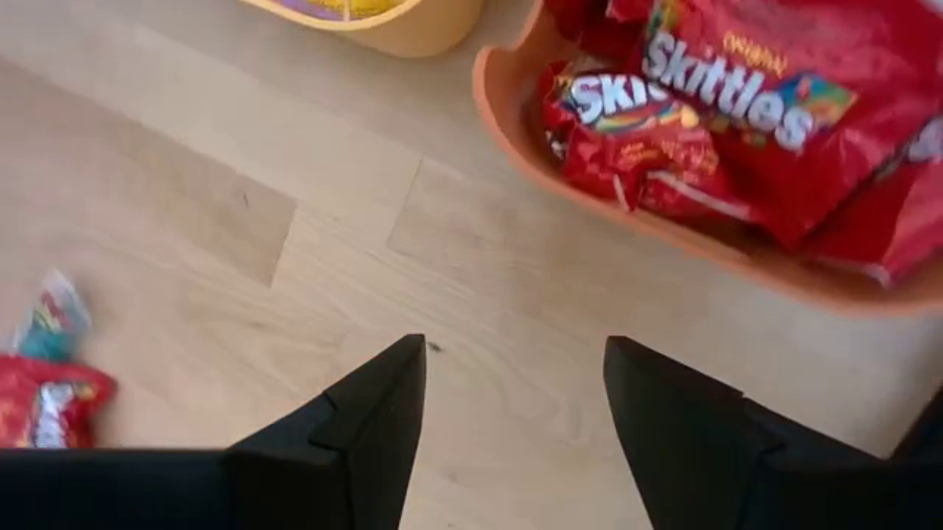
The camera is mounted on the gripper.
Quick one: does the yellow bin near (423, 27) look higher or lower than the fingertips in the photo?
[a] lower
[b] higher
[b]
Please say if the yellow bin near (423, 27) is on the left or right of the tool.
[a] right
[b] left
[b]
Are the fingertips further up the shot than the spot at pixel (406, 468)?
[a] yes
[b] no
[a]
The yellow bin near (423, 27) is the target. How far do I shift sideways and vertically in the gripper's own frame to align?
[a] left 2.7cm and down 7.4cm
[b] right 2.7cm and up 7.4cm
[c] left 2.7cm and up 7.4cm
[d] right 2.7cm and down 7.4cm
[c]
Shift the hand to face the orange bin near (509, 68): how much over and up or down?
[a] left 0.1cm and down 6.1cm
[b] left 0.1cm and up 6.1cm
[b]
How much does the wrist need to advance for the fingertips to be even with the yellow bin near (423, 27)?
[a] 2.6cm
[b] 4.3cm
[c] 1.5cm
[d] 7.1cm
[d]
